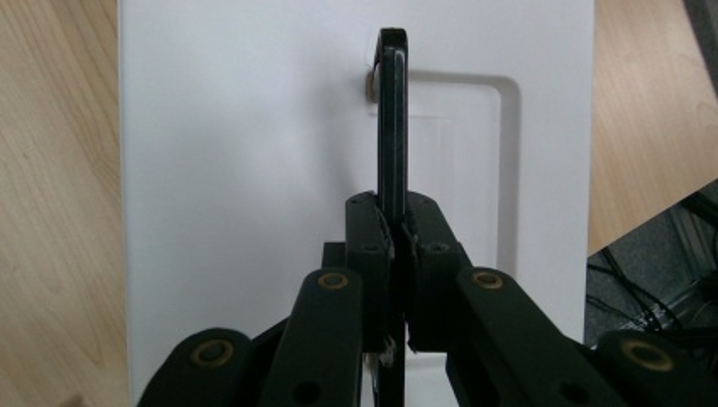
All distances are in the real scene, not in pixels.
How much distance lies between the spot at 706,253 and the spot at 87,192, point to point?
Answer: My estimate is 57.3 in.
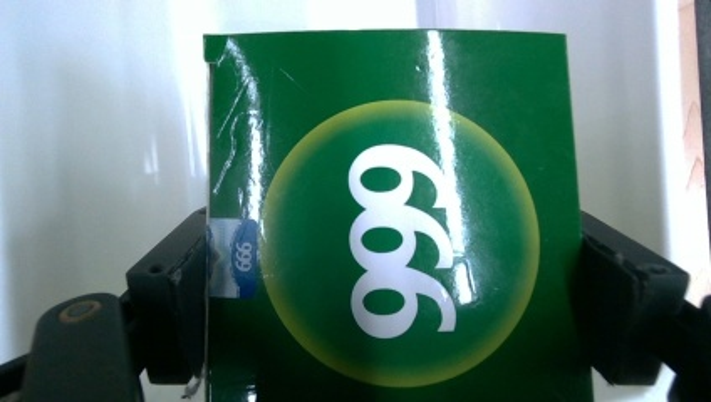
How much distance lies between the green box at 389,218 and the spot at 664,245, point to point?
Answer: My estimate is 11.1 in.
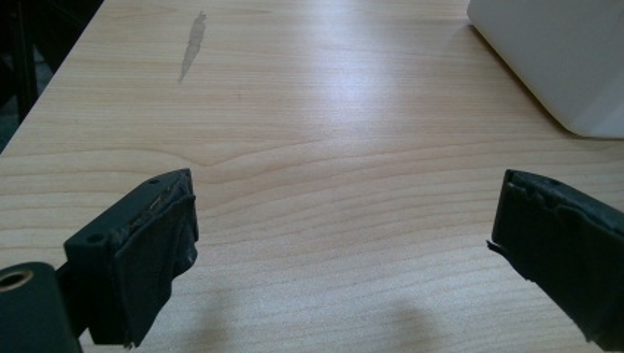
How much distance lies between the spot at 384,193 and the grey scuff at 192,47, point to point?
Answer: My estimate is 6.4 in.
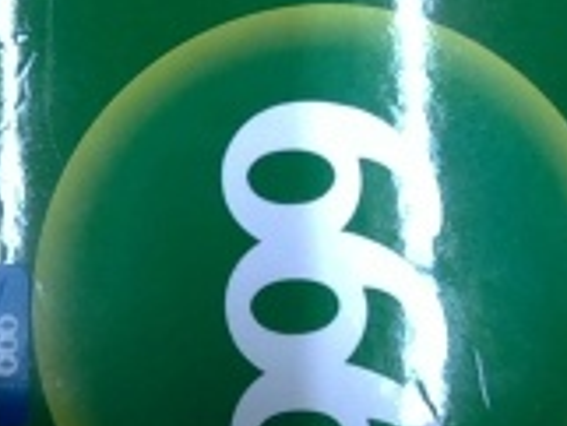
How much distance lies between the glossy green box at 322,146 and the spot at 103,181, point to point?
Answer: My estimate is 0.8 in.
